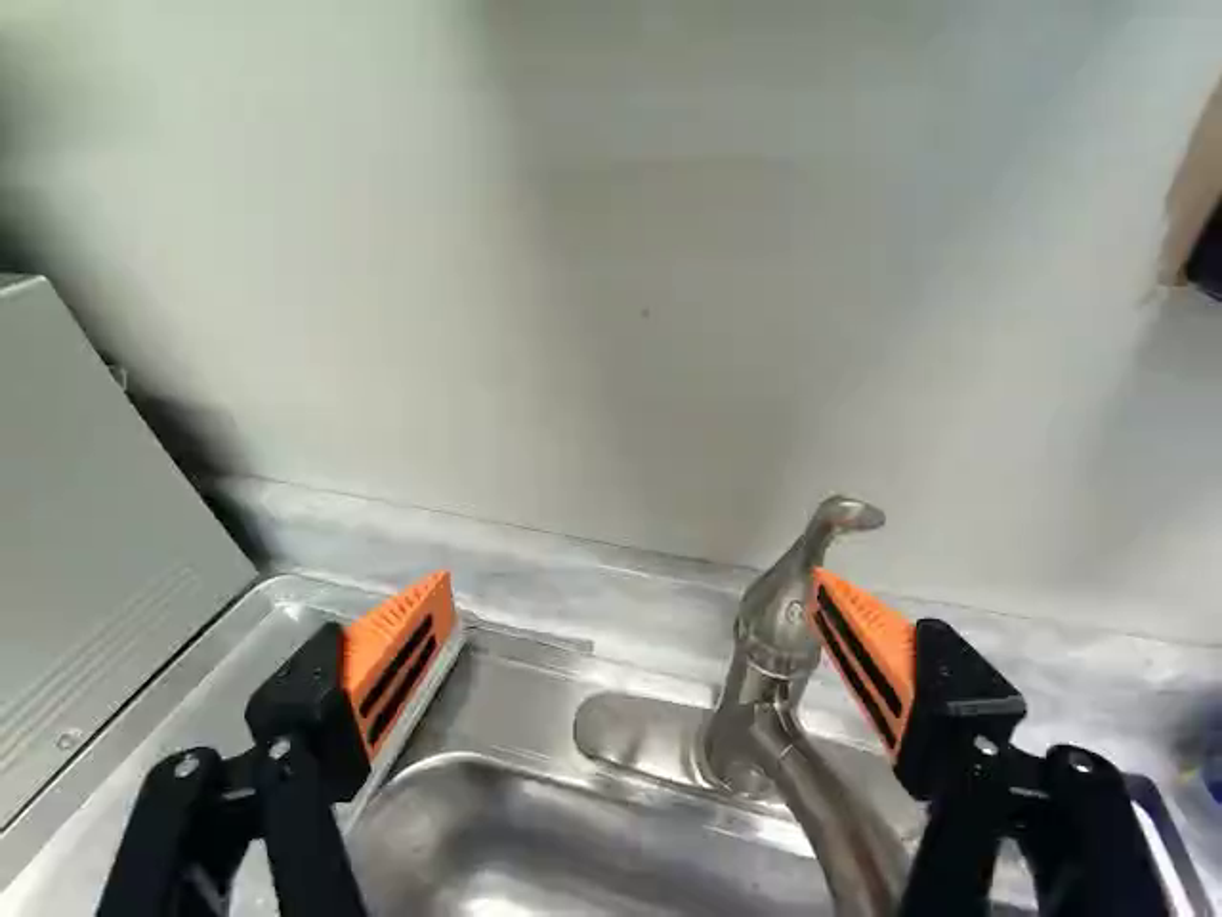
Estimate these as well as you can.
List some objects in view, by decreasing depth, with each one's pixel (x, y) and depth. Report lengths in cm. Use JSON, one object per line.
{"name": "stainless steel sink", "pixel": [455, 833], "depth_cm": 34.2}
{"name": "silver metal faucet", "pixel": [753, 740], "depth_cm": 25.0}

